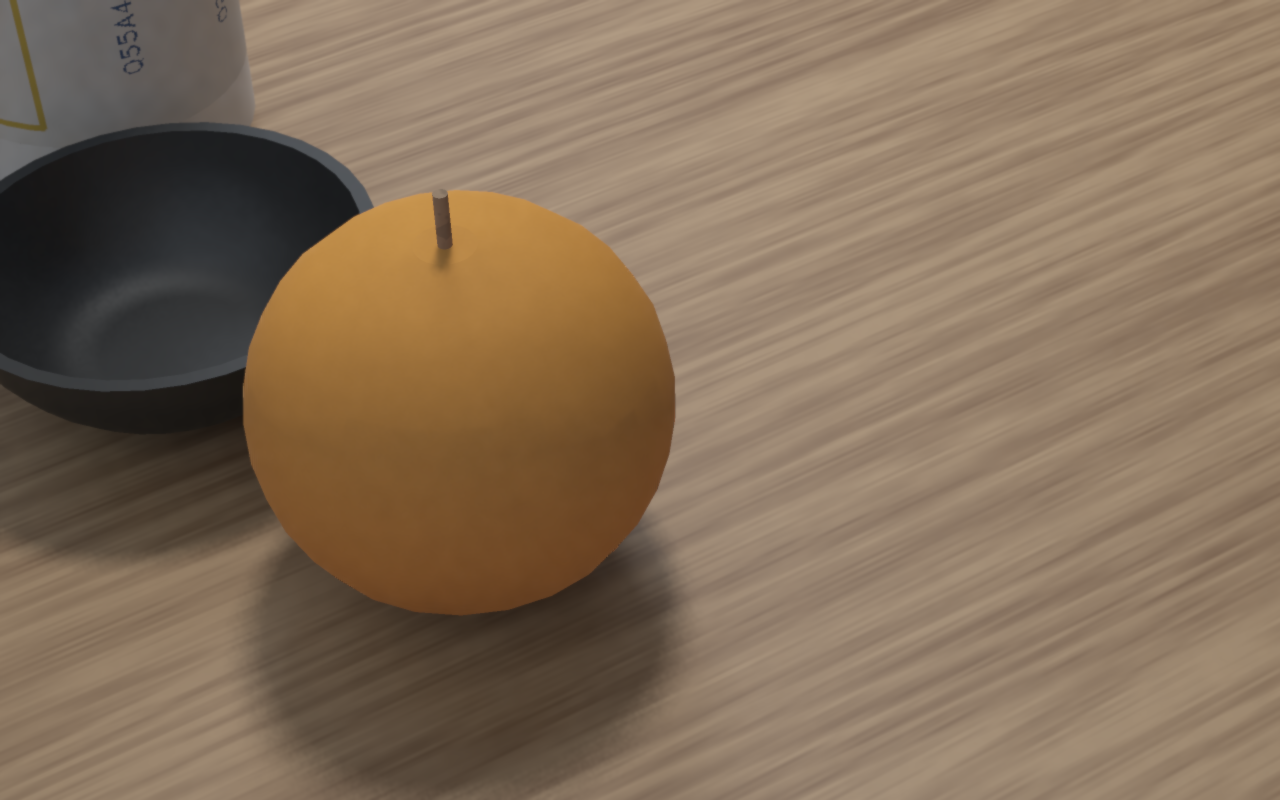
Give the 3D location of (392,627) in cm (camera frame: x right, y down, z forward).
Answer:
(-4.3, 4.0, 38.8)

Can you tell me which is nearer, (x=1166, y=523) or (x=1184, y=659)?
(x=1184, y=659)

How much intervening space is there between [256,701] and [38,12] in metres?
0.161

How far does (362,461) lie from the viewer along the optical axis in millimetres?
347

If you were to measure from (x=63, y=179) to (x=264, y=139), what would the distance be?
0.041 meters

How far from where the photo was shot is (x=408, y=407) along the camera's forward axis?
34.5 cm

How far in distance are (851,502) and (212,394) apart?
0.118 m

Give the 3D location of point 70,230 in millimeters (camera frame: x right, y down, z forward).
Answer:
(-116, -34, 450)

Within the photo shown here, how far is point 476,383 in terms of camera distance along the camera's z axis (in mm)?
345

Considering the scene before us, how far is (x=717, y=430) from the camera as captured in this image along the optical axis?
424 millimetres

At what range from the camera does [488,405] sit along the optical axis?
34.5cm

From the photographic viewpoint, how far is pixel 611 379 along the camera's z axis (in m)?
0.355

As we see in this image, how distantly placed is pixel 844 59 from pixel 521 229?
17.8 cm

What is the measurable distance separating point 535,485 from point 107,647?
8.9 centimetres

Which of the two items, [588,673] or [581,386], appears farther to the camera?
[588,673]

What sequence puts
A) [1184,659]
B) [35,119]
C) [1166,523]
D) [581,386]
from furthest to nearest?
[35,119] > [1166,523] > [1184,659] > [581,386]

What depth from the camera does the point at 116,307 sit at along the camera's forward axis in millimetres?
450

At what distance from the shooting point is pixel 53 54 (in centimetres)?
45.8

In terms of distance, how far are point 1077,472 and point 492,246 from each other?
0.125 m

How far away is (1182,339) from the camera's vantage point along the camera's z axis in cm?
44.1

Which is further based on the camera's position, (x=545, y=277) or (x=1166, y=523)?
(x=1166, y=523)

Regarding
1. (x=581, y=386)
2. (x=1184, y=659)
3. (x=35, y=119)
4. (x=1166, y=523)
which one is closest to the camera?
(x=581, y=386)

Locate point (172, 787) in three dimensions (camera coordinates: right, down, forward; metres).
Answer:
(-0.076, 0.063, 0.362)
